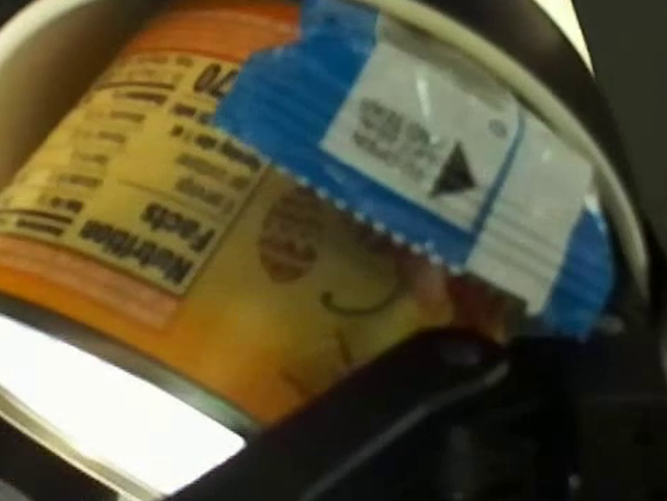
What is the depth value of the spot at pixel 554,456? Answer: About 0.124 meters.
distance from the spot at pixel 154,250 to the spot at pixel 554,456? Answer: About 0.055 meters.
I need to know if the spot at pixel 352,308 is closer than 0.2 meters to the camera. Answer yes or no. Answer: Yes.
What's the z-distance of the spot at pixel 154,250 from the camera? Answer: About 0.130 meters.
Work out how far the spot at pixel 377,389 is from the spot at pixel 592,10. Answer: About 0.238 meters.
